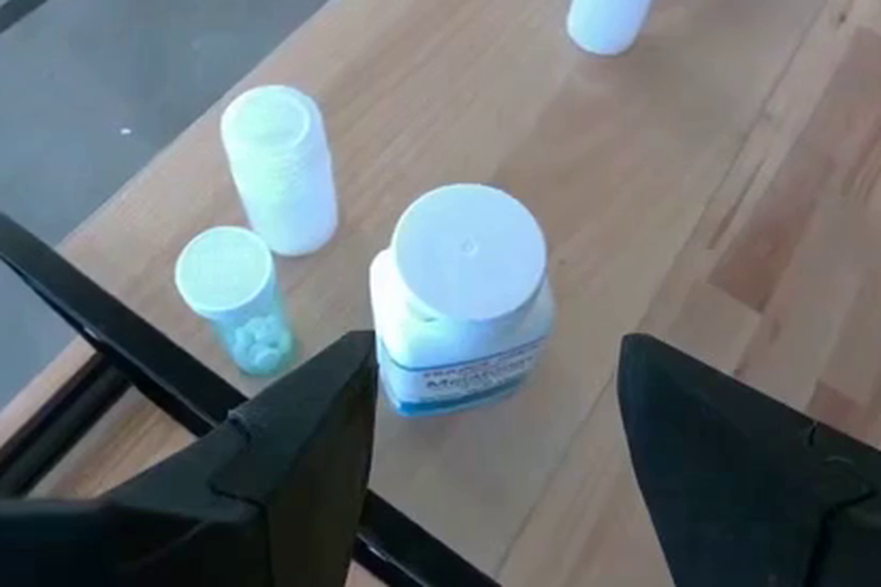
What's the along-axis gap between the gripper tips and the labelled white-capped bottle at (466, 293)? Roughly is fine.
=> 6 centimeters
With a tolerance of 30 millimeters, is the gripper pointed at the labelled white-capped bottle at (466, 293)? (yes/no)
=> Yes
